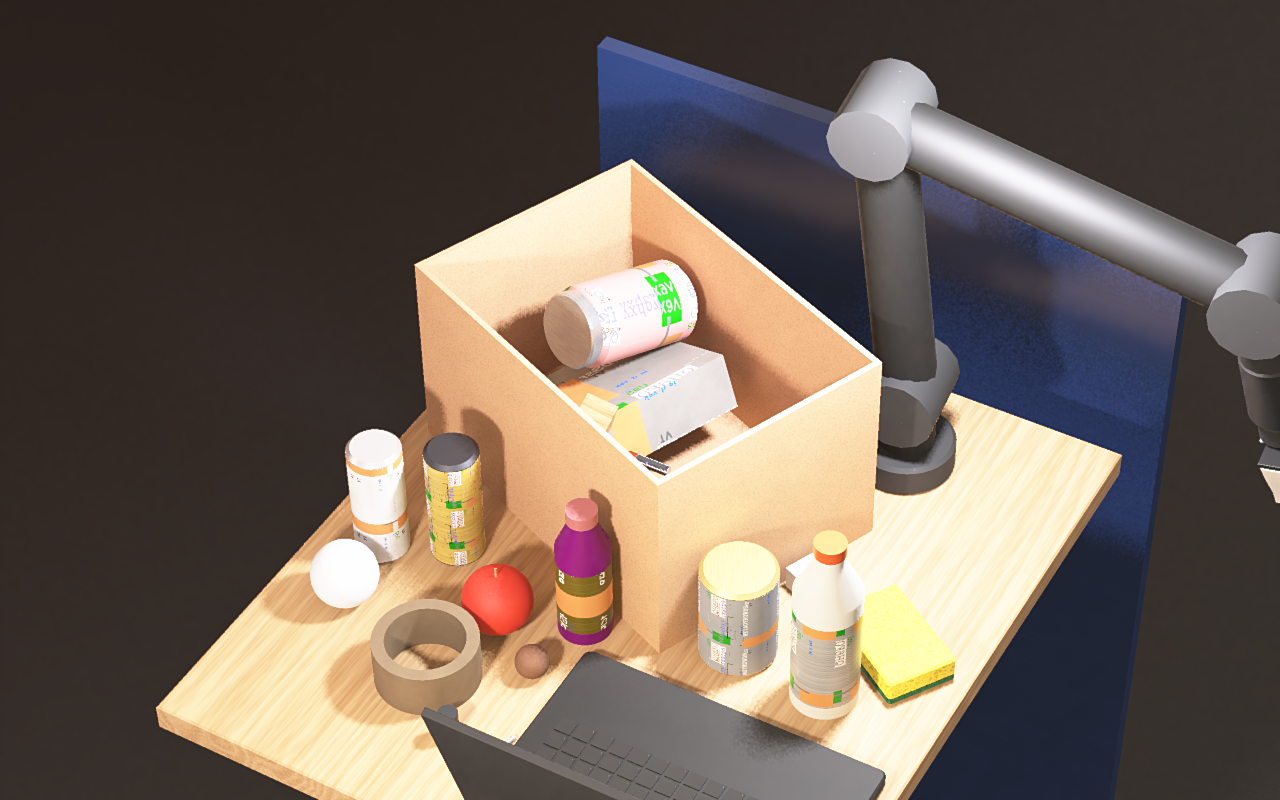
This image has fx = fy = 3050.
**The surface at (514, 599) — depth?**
about 2.81 metres

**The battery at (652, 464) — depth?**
about 2.90 metres

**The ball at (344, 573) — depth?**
about 2.83 metres

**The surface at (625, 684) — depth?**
about 2.79 metres

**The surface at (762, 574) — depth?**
about 2.75 metres

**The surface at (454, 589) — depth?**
about 2.90 metres

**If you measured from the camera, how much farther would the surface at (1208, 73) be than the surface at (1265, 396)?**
about 2.23 metres

